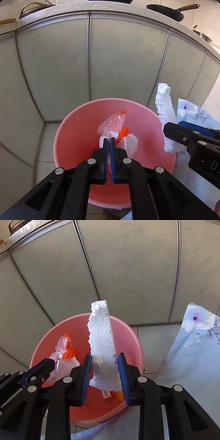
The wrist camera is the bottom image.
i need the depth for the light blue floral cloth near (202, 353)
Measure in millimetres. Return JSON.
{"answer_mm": 165}

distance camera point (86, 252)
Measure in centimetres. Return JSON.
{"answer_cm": 41.0}

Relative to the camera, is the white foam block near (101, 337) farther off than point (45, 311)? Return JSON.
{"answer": false}

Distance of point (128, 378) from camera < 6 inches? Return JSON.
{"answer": true}

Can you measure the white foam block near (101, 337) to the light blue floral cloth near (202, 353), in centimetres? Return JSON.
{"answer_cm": 18.1}

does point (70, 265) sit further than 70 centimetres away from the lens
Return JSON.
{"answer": false}

